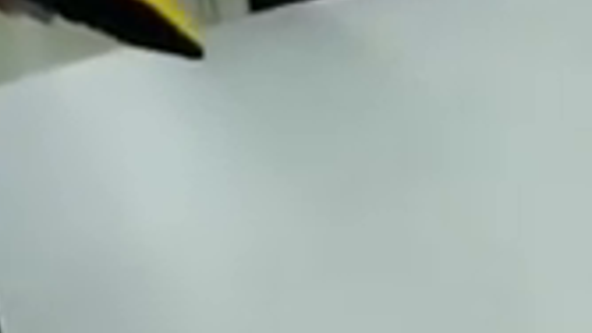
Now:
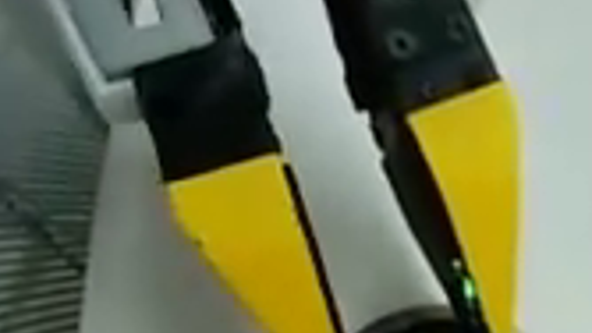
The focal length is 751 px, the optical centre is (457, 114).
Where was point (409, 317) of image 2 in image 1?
out of view
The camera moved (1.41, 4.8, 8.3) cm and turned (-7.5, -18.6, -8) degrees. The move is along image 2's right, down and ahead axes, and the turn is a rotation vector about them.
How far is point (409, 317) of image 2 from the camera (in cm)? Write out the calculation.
Same point in image 1: out of view, so can't triangulate
Depth ≈ 14.7 cm
